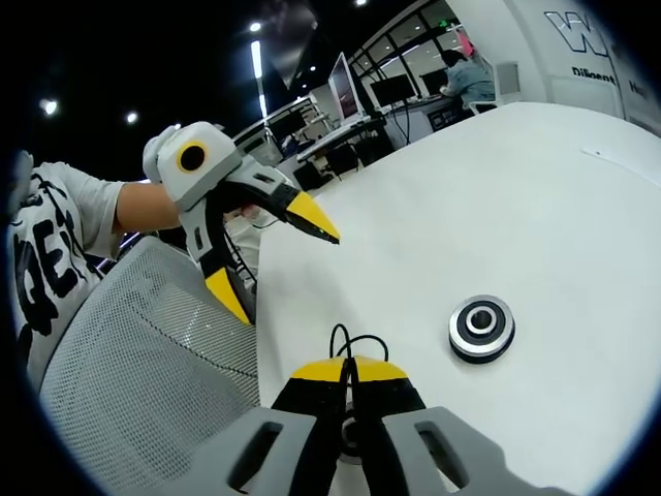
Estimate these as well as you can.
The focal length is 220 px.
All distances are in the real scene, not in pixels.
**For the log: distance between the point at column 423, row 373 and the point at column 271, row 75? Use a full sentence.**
The distance separating the point at column 423, row 373 and the point at column 271, row 75 is roughly 423.9cm.

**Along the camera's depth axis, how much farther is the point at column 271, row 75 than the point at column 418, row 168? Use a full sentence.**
In this image, the point at column 271, row 75 is behind the point at column 418, row 168 by roughly 231.3cm.

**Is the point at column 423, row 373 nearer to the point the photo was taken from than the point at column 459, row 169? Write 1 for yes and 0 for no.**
1

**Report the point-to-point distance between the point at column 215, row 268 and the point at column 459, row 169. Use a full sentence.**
Measured point to point, the point at column 215, row 268 and the point at column 459, row 169 are 35.5cm apart.

